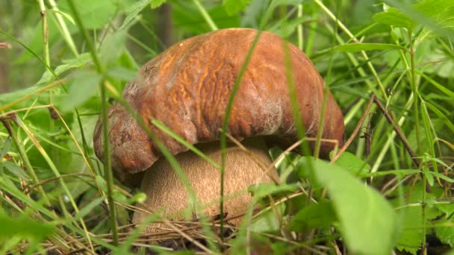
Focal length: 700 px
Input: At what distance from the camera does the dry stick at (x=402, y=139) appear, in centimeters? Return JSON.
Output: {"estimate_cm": 38.9}
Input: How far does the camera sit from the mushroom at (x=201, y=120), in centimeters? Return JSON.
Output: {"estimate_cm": 34.9}
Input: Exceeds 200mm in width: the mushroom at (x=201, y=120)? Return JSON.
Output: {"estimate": false}
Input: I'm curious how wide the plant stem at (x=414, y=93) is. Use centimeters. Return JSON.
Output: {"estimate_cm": 0.2}
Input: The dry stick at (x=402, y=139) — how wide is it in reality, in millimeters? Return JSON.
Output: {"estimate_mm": 3}
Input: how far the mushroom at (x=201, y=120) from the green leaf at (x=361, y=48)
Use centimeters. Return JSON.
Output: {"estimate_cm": 8.8}
